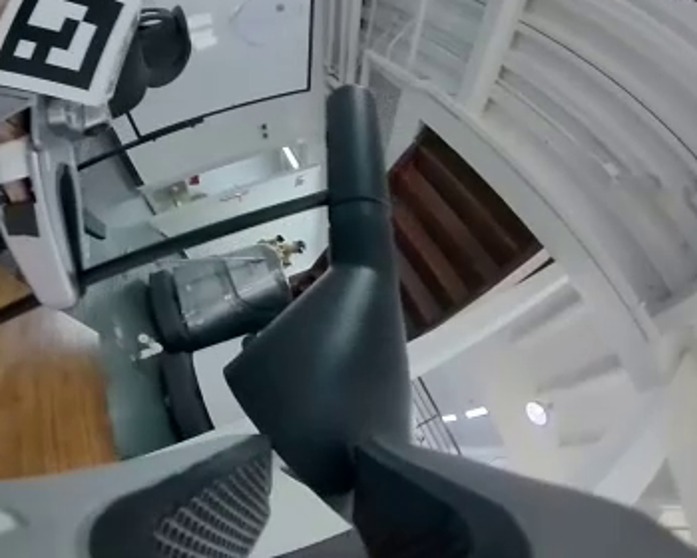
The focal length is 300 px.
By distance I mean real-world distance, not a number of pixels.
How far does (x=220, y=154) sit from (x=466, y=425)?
298.83 inches

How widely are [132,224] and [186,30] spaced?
255.2 centimetres

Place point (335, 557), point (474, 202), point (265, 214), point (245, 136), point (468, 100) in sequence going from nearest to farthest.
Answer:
1. point (265, 214)
2. point (335, 557)
3. point (468, 100)
4. point (474, 202)
5. point (245, 136)

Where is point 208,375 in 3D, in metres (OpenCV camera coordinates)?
(-0.880, 0.613, 1.714)

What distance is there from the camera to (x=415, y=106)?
213.2 centimetres

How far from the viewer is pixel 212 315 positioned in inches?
82.92

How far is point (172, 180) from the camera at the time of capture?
3.048m

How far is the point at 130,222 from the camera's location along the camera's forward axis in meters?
2.481

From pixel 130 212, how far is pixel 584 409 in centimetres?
757.6

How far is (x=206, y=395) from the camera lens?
1.656 meters

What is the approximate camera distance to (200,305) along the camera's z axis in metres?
2.096

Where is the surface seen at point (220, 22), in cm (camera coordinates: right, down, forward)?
(-49.3, -105.3, 94.4)

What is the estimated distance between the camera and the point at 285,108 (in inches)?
118.91

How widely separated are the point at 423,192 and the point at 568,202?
110.4cm

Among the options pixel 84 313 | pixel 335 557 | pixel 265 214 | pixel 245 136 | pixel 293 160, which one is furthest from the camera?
pixel 293 160

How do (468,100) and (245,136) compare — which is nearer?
(468,100)

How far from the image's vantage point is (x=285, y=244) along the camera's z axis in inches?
157.24

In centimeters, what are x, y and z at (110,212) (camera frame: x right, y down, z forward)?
(-202.9, -59.8, 209.7)

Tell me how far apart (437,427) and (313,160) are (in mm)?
6805

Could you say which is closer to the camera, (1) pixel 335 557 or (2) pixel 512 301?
(1) pixel 335 557

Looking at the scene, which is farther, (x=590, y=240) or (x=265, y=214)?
(x=590, y=240)

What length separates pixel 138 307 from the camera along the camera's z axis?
5.986 ft

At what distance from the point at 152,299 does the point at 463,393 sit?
22.868 feet
